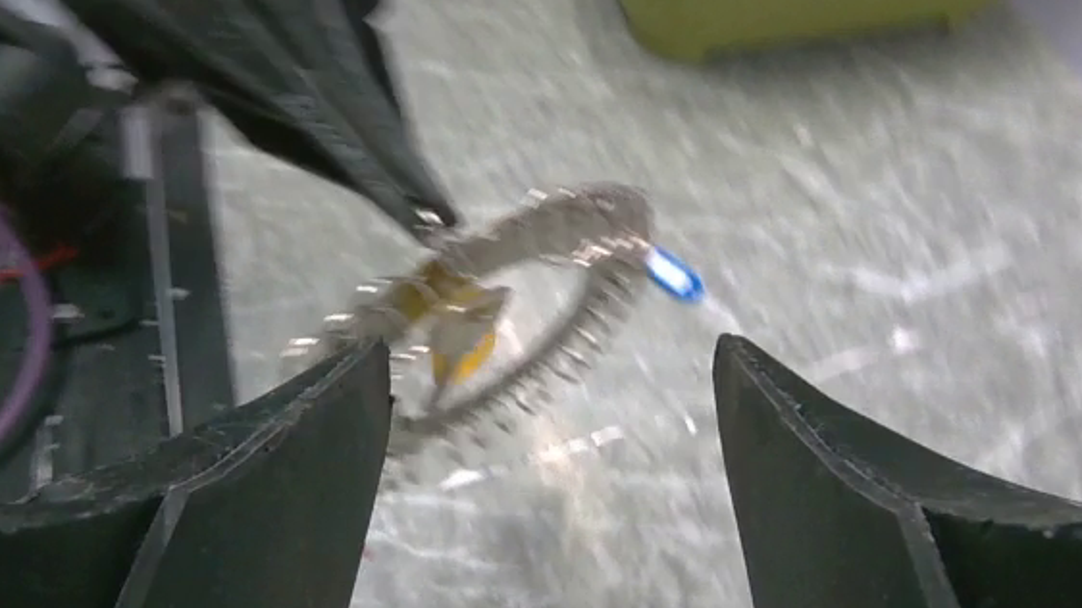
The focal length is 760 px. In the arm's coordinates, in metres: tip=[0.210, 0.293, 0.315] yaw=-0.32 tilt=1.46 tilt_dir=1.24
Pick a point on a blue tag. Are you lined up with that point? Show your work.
Blue tag: pixel (672, 276)
Where the gripper would land if lowered straight down: (521, 601)
Error right in the picture ≈ 0.093 m
Error up in the picture ≈ 0.203 m
Picture right, in the arm's axes = (cos(yaw), sin(yaw)) = (cos(-0.32), sin(-0.32)) = (0.949, -0.315)
Picture up, in the arm's axes = (-sin(yaw), cos(yaw)) = (0.315, 0.949)
Move = error right × picture right + error up × picture up = 0.093 × (0.949, -0.315) + 0.203 × (0.315, 0.949) = (0.152, 0.163) m
Goal = tip + move = (0.210, 0.293) + (0.152, 0.163) = (0.362, 0.456) m
Distance to move = √(0.152² + 0.163²) = 0.223 m
Lined up (within 0.02 m)? 0.223 ≥ 0.02, so no
